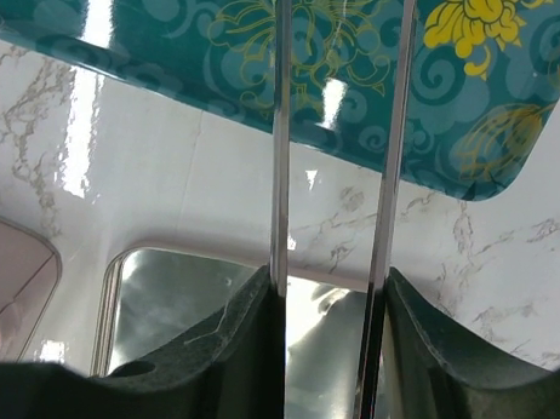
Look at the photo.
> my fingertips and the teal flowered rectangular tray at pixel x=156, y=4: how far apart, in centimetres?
The distance from the fingertips to the teal flowered rectangular tray at pixel x=156, y=4 is 13.6 centimetres.
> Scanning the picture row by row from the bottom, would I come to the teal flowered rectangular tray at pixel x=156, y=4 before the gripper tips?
No.
